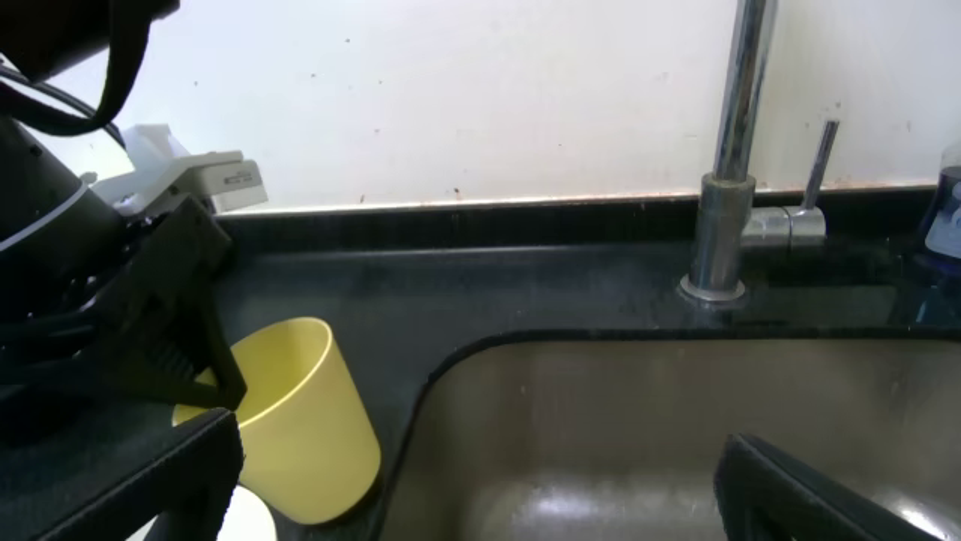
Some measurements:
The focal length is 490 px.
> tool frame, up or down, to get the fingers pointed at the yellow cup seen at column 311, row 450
It's down.
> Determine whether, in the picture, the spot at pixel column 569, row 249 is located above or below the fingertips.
The spot at pixel column 569, row 249 appears above the fingertips in the picture.
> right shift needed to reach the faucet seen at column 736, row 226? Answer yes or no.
yes
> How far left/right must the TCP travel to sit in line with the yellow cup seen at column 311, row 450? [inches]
I'd say 3.0 inches left.
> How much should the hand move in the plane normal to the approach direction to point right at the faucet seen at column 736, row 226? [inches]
It's 7.4 inches right and 2.6 inches down.
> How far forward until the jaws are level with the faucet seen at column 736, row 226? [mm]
Roughly 276 millimetres ahead of the tips.
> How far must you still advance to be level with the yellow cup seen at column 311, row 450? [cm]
Looks like 8.3 centimetres.
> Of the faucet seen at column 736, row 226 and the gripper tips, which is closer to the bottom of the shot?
The gripper tips are closer to the bottom edge than the faucet seen at column 736, row 226.
